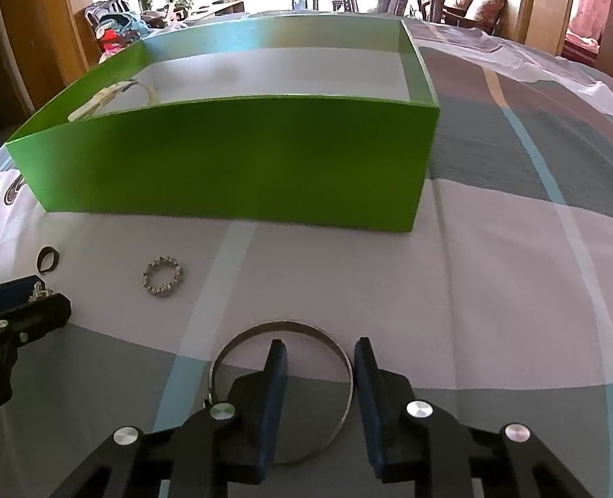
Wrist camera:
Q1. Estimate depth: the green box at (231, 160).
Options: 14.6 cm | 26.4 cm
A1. 14.6 cm

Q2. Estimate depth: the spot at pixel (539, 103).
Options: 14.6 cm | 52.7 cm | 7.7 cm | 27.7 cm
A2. 27.7 cm

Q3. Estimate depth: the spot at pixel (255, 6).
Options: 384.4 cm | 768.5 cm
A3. 384.4 cm

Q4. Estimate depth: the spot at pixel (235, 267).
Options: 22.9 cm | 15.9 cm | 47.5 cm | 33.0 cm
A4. 15.9 cm

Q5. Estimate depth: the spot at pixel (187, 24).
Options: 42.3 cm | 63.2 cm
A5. 63.2 cm

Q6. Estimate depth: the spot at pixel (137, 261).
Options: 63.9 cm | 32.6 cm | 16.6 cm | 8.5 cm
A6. 16.6 cm

